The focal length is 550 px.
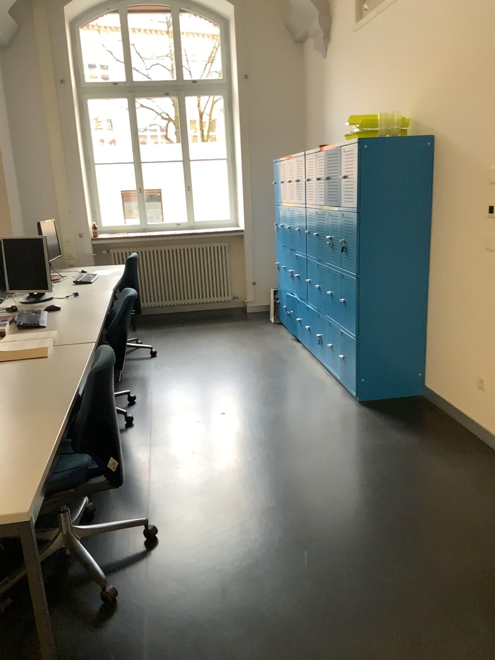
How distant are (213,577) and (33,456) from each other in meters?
0.91

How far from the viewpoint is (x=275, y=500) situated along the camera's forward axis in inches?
105

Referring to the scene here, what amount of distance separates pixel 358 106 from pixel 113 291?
8.35 ft

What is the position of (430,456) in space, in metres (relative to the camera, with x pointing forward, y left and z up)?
(3.01, -1.01, -0.73)

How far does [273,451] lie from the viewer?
3.15 meters

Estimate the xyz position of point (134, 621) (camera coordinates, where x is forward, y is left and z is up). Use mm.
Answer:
(1950, 399, -1061)

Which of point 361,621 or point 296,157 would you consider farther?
point 296,157

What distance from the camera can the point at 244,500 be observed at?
8.77 ft

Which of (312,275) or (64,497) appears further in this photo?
(312,275)

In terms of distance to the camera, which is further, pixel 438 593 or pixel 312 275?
pixel 312 275

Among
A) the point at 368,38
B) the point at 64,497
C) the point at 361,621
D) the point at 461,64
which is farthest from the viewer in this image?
the point at 368,38

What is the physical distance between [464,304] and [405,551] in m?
1.58

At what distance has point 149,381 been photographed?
14.3 feet

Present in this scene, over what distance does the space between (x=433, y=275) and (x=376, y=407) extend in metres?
0.95

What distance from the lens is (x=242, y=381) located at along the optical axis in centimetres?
430

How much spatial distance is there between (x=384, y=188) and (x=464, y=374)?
4.14ft

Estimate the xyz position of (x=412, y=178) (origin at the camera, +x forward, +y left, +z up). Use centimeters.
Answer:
(353, -107, 93)

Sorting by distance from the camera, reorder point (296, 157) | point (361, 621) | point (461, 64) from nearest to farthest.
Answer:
point (361, 621), point (461, 64), point (296, 157)

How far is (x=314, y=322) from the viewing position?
4496 millimetres

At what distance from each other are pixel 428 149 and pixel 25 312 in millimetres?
2766

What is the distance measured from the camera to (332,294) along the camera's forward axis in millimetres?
4055

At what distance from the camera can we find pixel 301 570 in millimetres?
2164

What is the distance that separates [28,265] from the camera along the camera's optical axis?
162 inches
